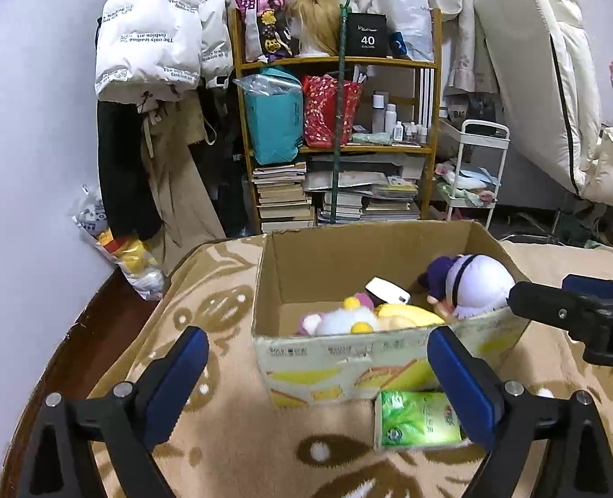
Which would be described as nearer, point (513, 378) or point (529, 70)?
point (513, 378)

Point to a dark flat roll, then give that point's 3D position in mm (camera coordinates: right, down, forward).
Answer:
(387, 290), at (82, 42, 277)

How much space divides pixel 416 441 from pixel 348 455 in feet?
0.203

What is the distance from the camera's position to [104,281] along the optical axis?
0.952 metres

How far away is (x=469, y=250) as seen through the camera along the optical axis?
1.000 ft

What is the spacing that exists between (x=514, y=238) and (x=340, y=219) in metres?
0.800

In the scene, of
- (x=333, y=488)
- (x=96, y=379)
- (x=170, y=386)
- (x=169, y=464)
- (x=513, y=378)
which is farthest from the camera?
(x=96, y=379)

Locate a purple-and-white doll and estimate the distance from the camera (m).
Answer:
[474, 286], 0.221 m

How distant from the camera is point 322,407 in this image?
0.786ft

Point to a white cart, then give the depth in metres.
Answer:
[474,181], 0.850 metres

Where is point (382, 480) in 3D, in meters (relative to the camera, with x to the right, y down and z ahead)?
(0.062, 0.197, 0.174)

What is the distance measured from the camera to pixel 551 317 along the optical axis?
9.4 centimetres

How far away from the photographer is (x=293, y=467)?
0.632 feet

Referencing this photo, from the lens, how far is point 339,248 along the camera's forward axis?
30.8 cm

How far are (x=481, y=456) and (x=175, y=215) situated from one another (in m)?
1.065

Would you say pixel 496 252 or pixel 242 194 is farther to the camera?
pixel 242 194

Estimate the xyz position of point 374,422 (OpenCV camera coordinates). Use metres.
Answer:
(0.061, 0.160, 0.221)

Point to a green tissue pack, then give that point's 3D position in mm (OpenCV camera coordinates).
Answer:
[414,418], at (88, 141, 191)

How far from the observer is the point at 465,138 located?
74.1cm

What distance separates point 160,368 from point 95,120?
3.774 ft

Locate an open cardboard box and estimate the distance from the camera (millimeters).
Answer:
(345, 364), 195 millimeters

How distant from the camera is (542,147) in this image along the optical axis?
0.651 metres

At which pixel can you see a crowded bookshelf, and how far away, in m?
(391, 149), 0.934 m
